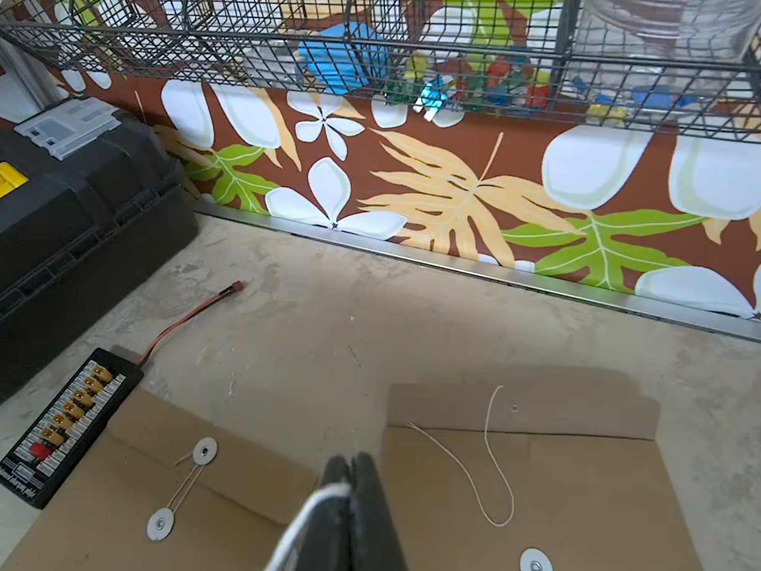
Q: Q: how far are the fingertips from the round disc seen at (533, 561) in centimeters? Roughly is fine. Just the number.
A: 33
